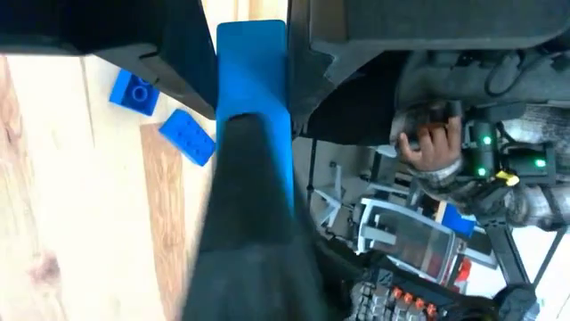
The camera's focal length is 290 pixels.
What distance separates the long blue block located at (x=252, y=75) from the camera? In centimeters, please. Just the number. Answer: 9.7
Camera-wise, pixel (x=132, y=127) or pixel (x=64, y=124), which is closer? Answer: pixel (x=64, y=124)
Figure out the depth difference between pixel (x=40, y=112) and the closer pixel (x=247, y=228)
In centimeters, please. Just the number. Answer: 14.5
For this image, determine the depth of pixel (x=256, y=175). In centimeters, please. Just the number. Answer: 7.9
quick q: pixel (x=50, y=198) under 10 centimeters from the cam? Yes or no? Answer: No
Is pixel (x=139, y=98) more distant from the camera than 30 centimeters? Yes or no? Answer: No
